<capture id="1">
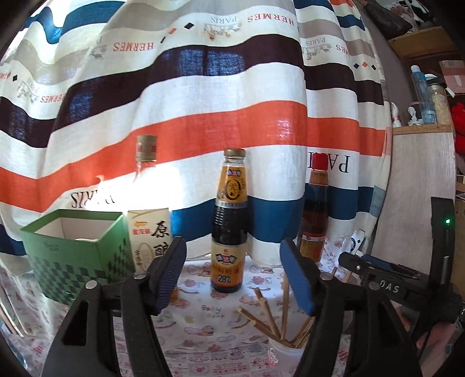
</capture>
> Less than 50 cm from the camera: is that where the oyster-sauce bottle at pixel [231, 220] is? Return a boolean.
true
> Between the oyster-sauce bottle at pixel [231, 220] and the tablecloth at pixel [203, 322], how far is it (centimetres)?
18.1
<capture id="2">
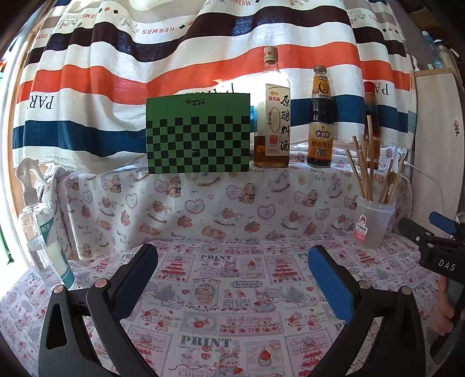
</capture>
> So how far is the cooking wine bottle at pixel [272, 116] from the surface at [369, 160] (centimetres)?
31.0
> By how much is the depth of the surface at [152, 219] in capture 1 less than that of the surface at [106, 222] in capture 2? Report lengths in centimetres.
11.6
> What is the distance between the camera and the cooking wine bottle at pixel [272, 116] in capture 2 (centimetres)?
30.2
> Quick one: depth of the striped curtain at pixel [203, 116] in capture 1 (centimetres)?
25.6
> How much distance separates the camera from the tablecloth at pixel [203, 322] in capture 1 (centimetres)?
23.8
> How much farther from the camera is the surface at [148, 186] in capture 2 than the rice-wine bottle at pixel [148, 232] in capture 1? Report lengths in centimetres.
9.3
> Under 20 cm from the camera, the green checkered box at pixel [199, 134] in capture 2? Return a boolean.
false
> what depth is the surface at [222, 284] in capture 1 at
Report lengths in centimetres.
28.1
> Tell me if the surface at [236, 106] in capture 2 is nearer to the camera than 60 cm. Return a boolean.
true
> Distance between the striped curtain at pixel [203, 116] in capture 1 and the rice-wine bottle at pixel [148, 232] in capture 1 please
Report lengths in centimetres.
18.8
